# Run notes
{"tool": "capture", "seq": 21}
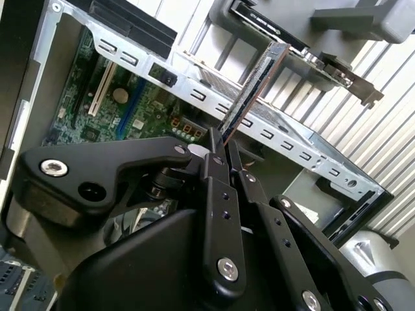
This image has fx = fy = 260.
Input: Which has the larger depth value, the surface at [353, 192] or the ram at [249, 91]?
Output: surface at [353, 192]
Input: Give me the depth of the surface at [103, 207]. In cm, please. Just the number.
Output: 6.5
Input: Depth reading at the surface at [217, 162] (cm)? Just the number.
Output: 11.8
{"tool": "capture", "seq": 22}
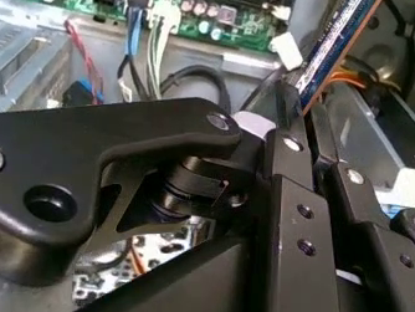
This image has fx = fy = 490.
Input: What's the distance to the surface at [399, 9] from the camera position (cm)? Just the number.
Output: 34.8
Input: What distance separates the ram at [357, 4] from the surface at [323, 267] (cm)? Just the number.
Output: 9.2
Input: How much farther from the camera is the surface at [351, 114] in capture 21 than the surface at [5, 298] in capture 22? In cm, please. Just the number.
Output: 32.7
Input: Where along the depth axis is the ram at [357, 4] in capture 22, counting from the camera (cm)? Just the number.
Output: 14.1
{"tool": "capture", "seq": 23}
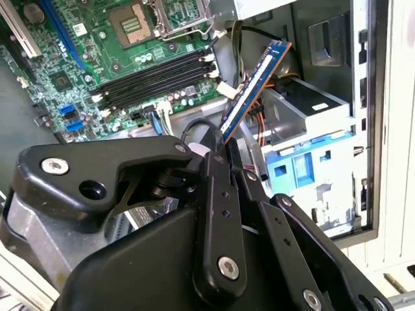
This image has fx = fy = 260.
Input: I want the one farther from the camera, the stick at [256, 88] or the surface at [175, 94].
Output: surface at [175, 94]
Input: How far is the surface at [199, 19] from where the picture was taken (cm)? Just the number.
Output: 28.7
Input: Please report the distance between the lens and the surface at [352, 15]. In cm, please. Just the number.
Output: 18.6
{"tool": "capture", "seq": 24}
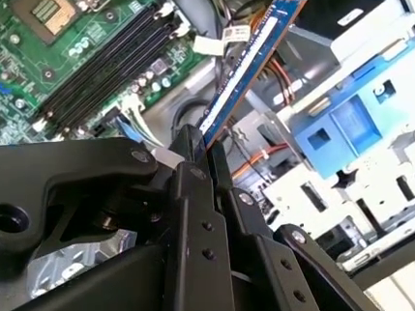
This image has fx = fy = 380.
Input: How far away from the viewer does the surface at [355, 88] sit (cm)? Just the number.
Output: 22.1
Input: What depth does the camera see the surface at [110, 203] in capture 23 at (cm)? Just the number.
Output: 6.7
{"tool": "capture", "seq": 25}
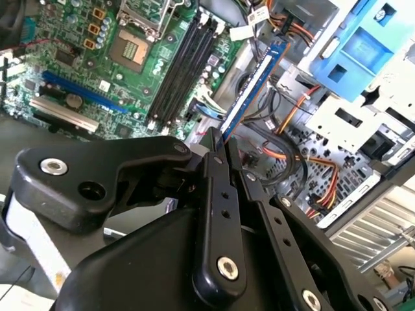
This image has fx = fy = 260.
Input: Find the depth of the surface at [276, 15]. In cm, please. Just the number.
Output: 28.5
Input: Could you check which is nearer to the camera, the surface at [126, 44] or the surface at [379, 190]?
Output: surface at [379, 190]
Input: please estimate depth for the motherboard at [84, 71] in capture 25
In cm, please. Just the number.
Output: 32.7
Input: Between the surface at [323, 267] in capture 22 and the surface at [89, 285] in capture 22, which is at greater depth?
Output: surface at [89, 285] in capture 22
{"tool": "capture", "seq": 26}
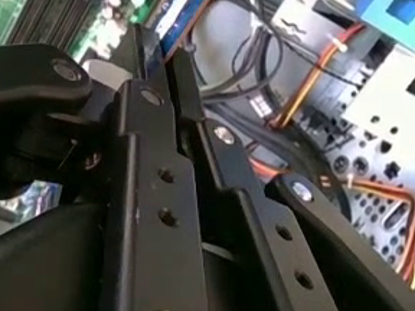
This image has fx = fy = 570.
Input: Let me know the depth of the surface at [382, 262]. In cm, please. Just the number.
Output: 11.1
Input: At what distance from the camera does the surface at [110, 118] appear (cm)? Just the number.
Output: 11.3
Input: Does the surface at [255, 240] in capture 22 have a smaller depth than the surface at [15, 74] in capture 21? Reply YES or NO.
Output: YES
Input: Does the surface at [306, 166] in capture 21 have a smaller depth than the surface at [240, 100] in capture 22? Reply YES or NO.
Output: YES
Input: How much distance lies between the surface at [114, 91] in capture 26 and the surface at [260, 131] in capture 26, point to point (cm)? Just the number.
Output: 21.3
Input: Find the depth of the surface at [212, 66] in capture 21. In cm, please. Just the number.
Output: 34.1
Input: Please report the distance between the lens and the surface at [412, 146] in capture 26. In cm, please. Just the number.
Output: 23.7
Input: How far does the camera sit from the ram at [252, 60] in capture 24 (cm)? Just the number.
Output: 15.0
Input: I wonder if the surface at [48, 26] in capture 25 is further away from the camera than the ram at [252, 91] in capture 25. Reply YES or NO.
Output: YES
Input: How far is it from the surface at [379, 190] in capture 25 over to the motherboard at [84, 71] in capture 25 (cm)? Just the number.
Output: 36.5
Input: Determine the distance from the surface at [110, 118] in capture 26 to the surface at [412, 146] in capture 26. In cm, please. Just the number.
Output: 15.8
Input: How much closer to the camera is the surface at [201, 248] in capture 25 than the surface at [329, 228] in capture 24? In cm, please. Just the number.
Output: 20.4
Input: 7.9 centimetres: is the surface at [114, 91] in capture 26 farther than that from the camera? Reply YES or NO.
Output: YES
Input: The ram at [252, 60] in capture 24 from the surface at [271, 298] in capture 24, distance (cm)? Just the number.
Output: 9.5
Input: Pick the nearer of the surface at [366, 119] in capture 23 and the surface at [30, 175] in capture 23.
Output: surface at [30, 175] in capture 23
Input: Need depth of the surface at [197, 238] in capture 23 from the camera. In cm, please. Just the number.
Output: 7.6
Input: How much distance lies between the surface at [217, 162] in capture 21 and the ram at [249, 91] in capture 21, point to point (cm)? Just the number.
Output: 5.1
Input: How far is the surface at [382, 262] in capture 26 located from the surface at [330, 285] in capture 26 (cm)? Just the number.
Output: 1.1
